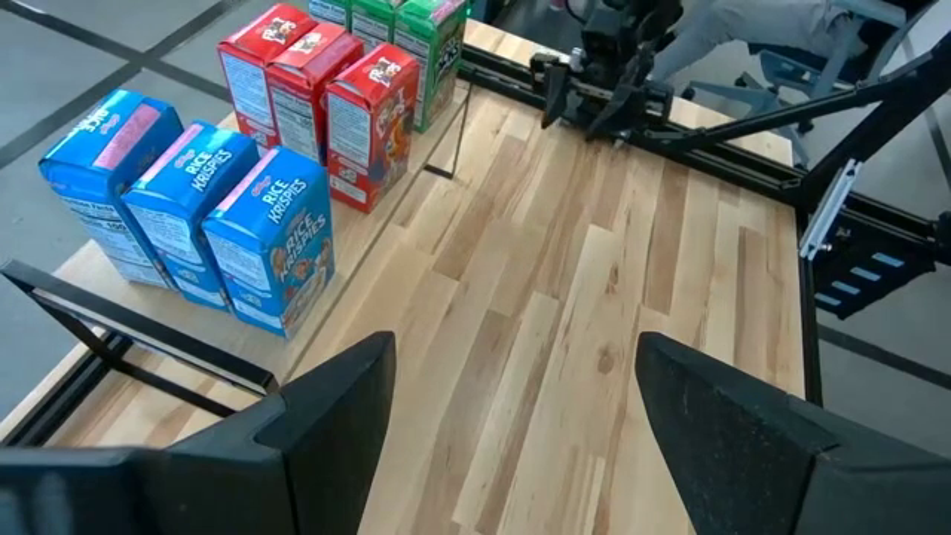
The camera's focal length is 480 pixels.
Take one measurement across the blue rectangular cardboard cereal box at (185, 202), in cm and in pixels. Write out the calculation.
True size ≈ 10.6 cm
Edges: (172, 276), (201, 122)
Size in pixels = sqrt((201 - 172)^2 + (276 - 122)^2) = 157 px
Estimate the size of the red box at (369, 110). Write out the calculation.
True size ≈ 13.5 cm
Edges: (358, 207), (377, 47)
Size in pixels = sqrt((377 - 358)^2 + (207 - 47)^2) = 161 px
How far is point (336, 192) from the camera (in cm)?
43.4
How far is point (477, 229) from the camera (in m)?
0.65
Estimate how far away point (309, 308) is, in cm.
37.6
